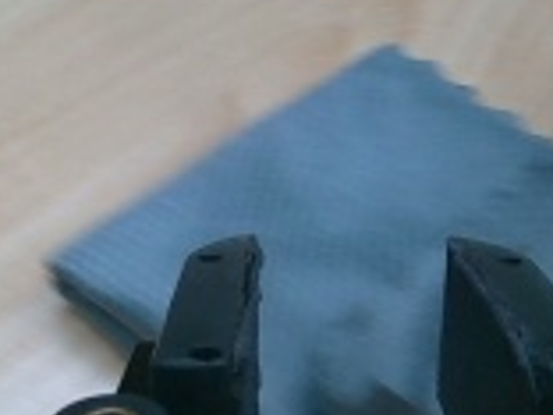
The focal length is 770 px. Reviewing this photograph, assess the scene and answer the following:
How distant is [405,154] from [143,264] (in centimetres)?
7.9

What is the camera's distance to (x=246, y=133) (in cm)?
20.6

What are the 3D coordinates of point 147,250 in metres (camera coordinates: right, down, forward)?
(-0.029, 0.010, 0.176)

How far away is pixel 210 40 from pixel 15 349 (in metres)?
0.12

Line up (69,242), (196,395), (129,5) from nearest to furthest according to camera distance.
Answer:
(196,395) < (69,242) < (129,5)

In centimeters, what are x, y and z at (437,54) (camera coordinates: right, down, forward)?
(5.2, -4.8, 25.0)

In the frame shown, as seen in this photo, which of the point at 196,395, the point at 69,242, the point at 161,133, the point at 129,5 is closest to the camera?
the point at 196,395

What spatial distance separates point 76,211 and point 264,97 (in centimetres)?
6.7

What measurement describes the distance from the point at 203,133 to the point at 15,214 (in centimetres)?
5.6

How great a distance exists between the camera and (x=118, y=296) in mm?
166

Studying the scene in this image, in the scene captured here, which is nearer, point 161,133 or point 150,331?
point 150,331

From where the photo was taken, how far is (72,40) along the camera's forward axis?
241 mm

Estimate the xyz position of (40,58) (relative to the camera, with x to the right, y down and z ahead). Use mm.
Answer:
(-71, -44, 234)

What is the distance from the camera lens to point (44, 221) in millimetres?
190

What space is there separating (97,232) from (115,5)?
106mm

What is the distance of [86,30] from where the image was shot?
24.6 centimetres

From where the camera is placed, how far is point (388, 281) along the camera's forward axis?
17.6 cm

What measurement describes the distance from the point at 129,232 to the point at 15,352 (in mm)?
37

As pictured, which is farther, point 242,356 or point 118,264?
point 118,264

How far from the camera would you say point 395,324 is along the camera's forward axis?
0.16 metres

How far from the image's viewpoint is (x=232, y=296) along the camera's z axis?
87 mm

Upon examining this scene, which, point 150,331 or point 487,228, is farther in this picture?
point 487,228

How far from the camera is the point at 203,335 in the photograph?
0.08 metres
